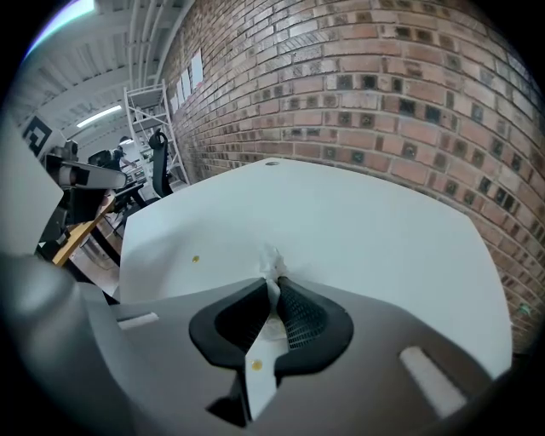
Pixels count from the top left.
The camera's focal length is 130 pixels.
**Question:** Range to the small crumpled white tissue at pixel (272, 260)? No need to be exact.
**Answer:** about 12 cm

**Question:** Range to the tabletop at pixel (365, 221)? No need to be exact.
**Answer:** about 18 cm

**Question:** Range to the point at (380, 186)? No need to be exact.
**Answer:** about 29 cm

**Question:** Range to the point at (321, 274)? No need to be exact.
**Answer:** about 12 cm

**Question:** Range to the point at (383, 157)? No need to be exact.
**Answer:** about 30 cm

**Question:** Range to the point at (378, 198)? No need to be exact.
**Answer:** about 23 cm

